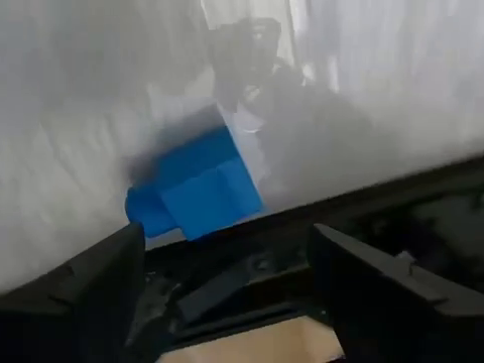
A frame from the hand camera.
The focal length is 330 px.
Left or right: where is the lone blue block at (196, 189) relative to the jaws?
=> left
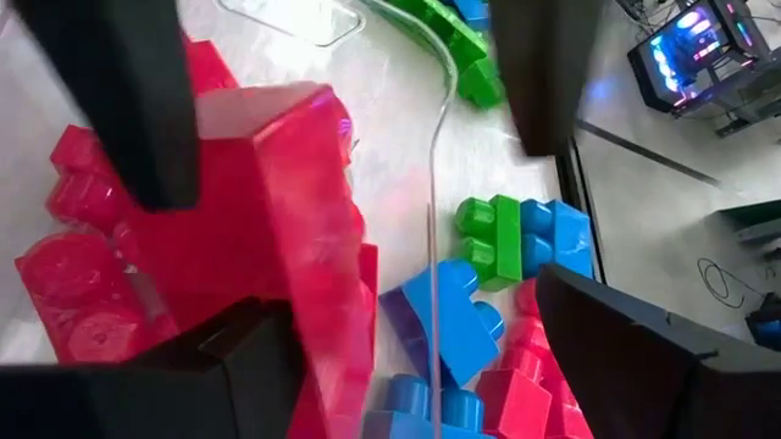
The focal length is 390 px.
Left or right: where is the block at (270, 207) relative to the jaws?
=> left
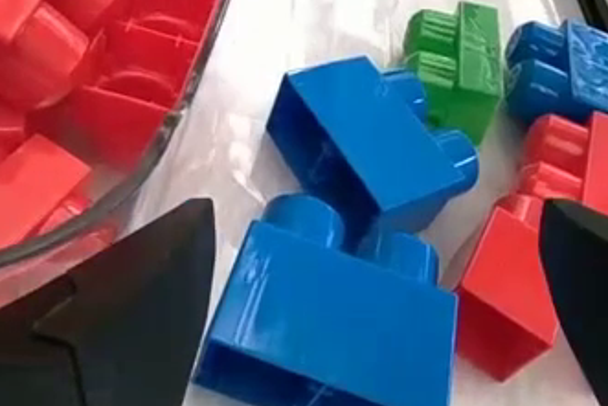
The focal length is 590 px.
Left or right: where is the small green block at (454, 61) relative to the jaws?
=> right
